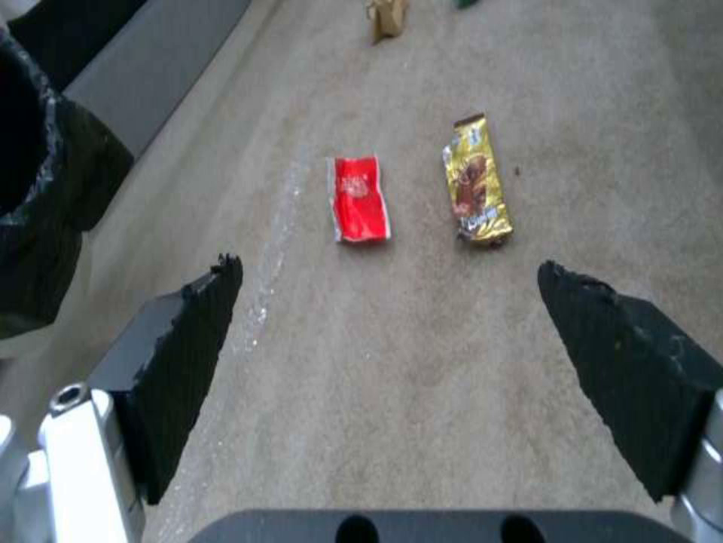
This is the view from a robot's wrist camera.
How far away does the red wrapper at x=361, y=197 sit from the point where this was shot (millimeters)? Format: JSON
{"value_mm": 573}
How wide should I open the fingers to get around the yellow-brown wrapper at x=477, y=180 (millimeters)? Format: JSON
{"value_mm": 76}
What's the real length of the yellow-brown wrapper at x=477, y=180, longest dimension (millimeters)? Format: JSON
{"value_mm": 203}
